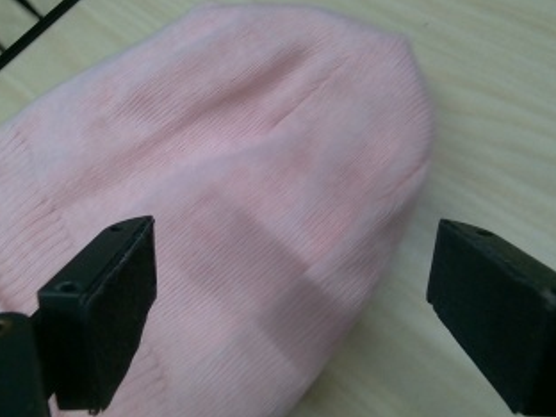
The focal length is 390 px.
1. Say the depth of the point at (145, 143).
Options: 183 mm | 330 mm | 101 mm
183 mm
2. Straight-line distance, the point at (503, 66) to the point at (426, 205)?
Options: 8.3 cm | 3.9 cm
8.3 cm
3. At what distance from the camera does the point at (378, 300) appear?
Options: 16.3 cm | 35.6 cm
16.3 cm
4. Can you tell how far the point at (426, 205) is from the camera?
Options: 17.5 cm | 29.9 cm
17.5 cm
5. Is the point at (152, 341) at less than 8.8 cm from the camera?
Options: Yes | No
No
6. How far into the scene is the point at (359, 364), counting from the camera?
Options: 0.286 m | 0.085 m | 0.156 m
0.156 m
